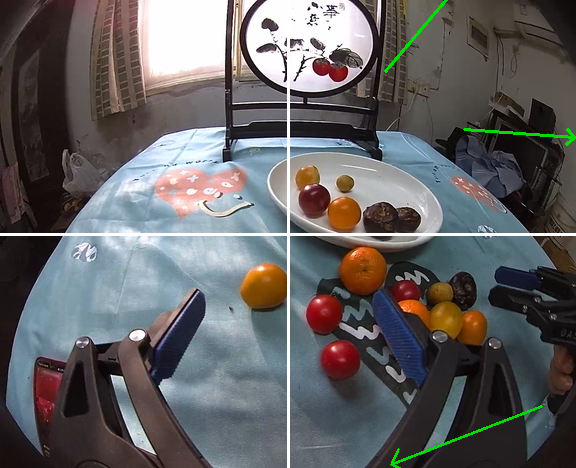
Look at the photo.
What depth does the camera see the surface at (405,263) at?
Roughly 23 cm.
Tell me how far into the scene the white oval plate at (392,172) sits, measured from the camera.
Roughly 37 cm.
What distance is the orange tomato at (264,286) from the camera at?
Roughly 17 cm.
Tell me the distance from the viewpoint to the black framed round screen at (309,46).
Roughly 36 cm.
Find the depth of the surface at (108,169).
Roughly 91 cm.
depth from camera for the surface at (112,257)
Roughly 20 cm.
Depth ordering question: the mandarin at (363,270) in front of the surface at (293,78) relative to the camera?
Yes.
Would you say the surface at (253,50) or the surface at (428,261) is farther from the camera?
The surface at (253,50).
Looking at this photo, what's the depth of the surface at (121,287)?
Roughly 18 cm.
